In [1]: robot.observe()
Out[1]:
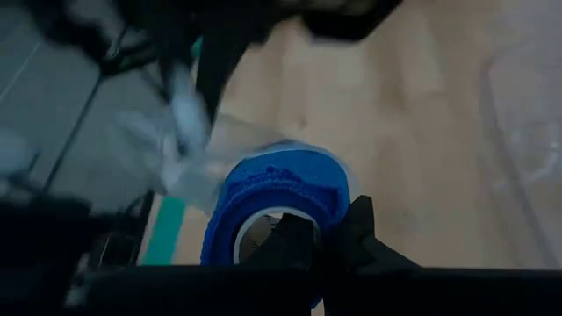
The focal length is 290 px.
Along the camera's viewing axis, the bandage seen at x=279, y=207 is 9cm out.
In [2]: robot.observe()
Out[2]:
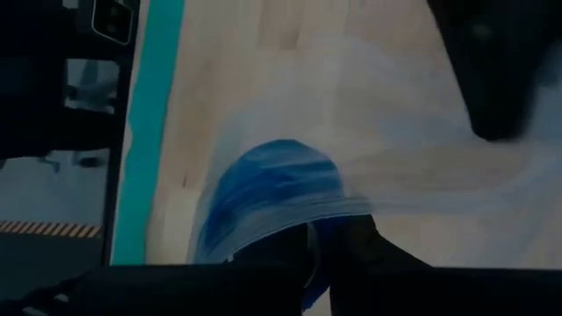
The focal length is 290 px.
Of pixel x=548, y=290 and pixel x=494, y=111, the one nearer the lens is pixel x=548, y=290.
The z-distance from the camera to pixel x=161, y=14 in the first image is 9cm.
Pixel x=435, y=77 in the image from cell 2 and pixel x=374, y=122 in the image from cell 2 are 6cm apart.
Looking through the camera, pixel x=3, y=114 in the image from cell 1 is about 267cm away.
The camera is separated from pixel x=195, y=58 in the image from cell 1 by 10cm.
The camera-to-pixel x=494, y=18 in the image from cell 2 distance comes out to 7cm.
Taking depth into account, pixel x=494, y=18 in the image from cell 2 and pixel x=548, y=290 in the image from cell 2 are 7cm apart.
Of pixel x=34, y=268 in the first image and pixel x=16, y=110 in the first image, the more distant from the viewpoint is pixel x=16, y=110 in the first image.
